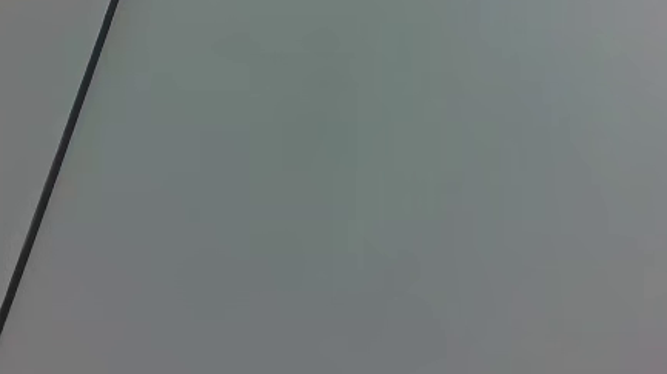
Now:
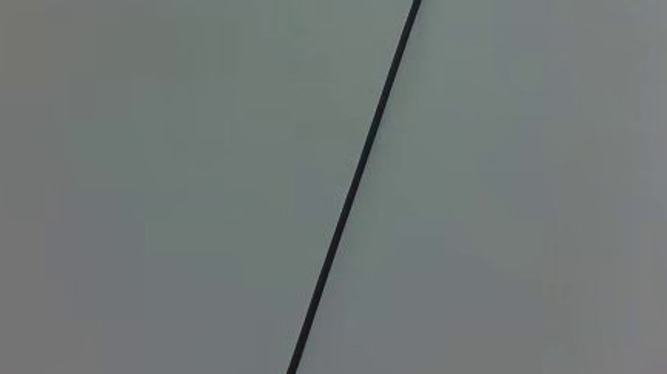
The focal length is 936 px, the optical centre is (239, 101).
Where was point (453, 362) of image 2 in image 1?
[201, 171]
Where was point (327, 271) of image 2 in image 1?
[80, 92]
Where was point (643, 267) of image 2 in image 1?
[376, 75]
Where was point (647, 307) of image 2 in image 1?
[379, 111]
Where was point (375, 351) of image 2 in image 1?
[126, 165]
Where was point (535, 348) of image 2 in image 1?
[277, 154]
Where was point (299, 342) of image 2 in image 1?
[51, 160]
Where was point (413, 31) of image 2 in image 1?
out of view
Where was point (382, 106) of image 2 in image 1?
out of view
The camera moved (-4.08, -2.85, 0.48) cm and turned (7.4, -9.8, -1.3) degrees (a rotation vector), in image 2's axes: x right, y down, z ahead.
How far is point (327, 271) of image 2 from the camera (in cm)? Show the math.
Match in image 1: (80, 92)
Lens distortion: small
With the camera's turn undone = (80, 92) rotated by (-7.4, 9.8, 1.3) degrees = (240, 211)
Parallax in x = 240 - 327 = -87 px
Pixels from centre = 240 - 239 = 1 px
Depth = (focal length * move right - pixels from centre * move ahead) / parallax = (936 * (-4.08) - 1 * 0.48) / (-87) = (-3818.88 - 0.48) / (-87) = -3819.36 / (-87) = 43.9 cm
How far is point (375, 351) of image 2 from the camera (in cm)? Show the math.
Match in image 1: (126, 165)
Lens distortion: small
With the camera's turn undone = (126, 165) rotated by (-7.4, 9.8, 1.3) degrees = (284, 287)
Parallax in x = 284 - 375 = -91 px
Pixels from centre = 284 - 239 = 45 px
Depth = (focal length * move right - pixels from centre * move ahead) / parallax = (936 * (-4.08) - 45 * 0.48) / (-91) = (-3818.88 - 21.6) / (-91) = -3840.48 / (-91) = 42.2 cm
